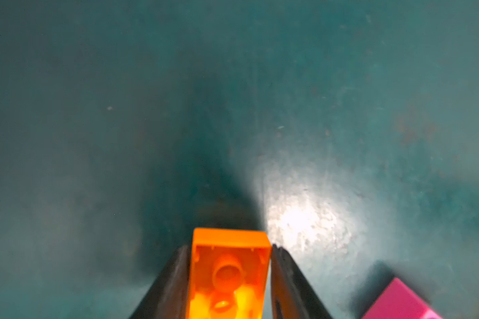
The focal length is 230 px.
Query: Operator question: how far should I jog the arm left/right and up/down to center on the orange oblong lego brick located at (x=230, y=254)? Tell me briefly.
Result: About 0.1 cm left and 1.4 cm up.
